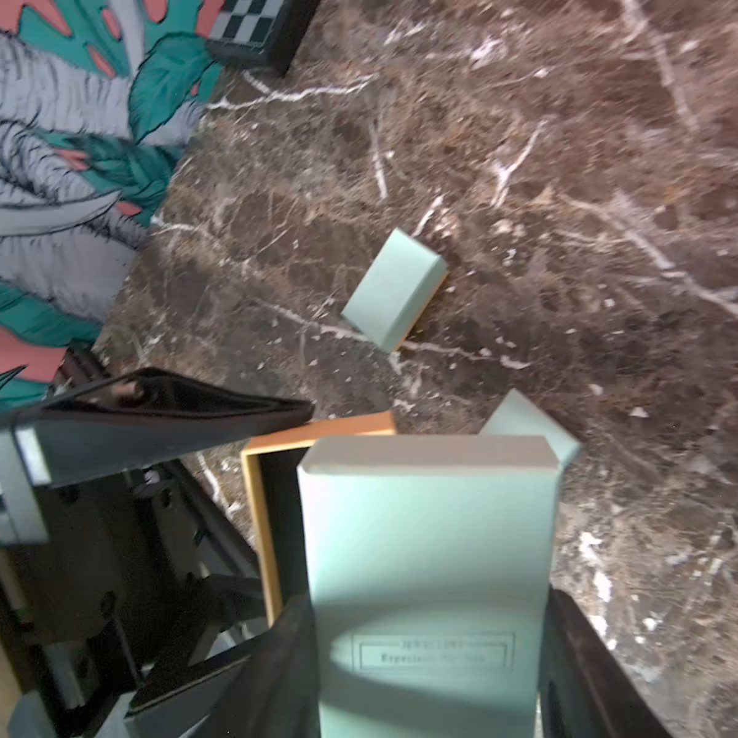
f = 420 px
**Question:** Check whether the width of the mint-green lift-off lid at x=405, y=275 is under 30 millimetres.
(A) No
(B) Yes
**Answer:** A

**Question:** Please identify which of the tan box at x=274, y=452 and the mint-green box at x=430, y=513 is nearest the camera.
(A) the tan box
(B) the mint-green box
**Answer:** B

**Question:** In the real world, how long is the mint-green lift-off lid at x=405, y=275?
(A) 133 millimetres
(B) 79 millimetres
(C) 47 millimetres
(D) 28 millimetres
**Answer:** B

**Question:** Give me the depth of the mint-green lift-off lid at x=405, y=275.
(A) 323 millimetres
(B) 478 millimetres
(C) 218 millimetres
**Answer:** A

